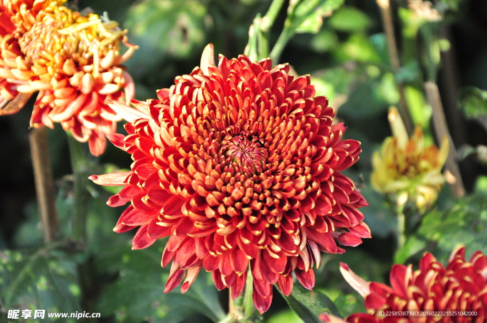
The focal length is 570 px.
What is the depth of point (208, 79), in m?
0.19
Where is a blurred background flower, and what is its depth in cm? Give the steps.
Location: (408, 166)
Opposite edges: (389, 109), (425, 209)
Size in pixels = √((425 − 389)² + (209 − 109)²) = 106 px
Physical size ≈ 4.7 cm
Depth = focal length × physical size ÷ size in pixels = 570 × 4.7 ÷ 106 = 25.3 cm
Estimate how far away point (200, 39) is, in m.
0.28
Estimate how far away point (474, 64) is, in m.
0.32
